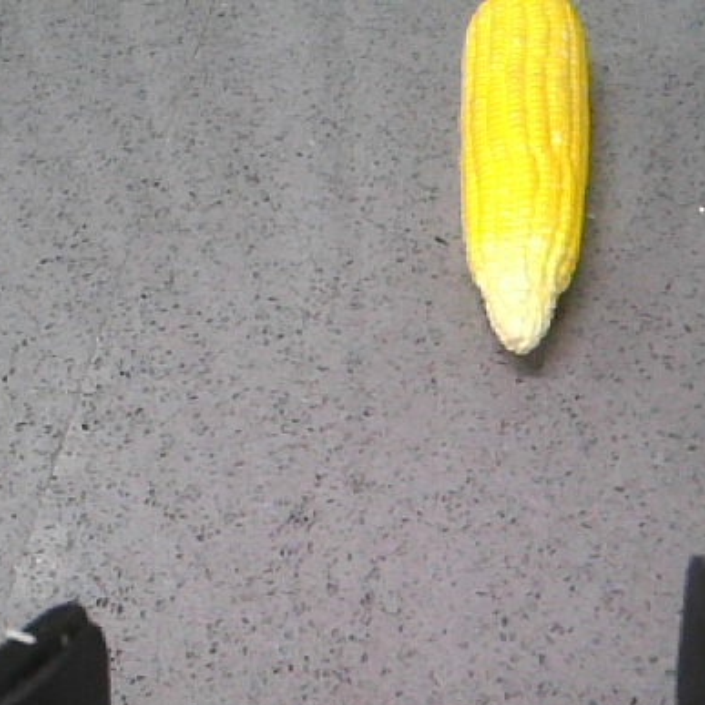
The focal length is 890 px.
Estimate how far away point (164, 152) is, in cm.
39.3
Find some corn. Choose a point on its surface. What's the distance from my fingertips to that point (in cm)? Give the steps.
Where the fingertips would meet: pixel (405, 662), depth ≈ 11.7 cm
Corn: pixel (523, 68), depth ≈ 34.9 cm
Ahead = object depth - fingertip depth = 34.9 - 11.7 = 23.2 cm
Right of the fingertips ≈ 5.2 cm
Down from the fingertips ≈ -16.6 cm
Straight-line distance = √(ahead² + right² + down²) = √(23.2² + 5.2² + (-16.6)²) = 29.0 cm
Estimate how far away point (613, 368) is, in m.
0.321
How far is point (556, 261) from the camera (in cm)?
30.8
